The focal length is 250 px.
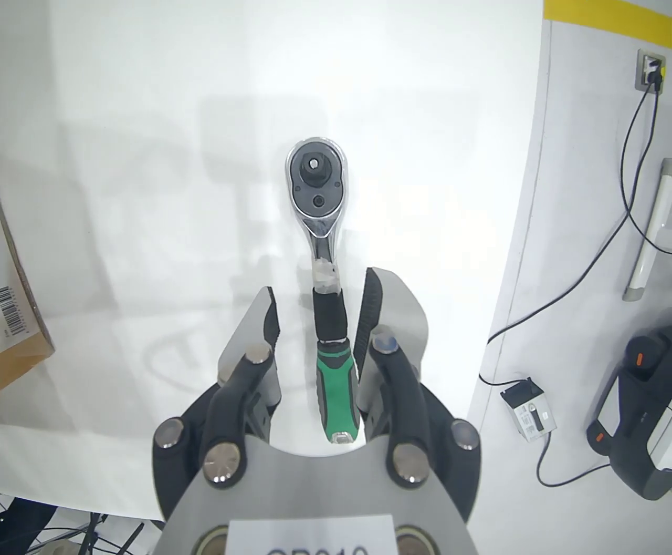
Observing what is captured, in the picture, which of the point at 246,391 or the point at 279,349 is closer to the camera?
the point at 246,391

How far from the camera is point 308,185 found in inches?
5.00

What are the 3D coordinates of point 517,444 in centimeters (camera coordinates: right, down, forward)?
(83.8, 73.8, 107.4)

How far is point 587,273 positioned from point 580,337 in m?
0.250

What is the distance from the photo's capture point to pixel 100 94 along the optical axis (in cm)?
12.9

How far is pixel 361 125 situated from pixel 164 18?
0.116m

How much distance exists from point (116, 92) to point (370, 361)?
0.618 feet

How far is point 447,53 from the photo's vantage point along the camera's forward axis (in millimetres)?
125

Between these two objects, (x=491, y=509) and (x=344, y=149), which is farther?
(x=491, y=509)

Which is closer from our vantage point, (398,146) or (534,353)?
(398,146)

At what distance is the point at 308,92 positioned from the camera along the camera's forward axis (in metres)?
0.132

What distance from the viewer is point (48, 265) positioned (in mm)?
163

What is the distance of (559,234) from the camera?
0.749 metres

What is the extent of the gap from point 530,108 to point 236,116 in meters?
0.165

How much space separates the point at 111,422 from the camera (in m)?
0.211

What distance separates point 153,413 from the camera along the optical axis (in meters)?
0.208

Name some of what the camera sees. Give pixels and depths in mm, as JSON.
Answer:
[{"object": "white table", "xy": [132, 158], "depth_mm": 142}, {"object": "green-and-black handle", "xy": [329, 320], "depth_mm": 157}]

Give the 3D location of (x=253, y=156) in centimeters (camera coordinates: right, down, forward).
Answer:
(-4.2, -6.8, 14.3)
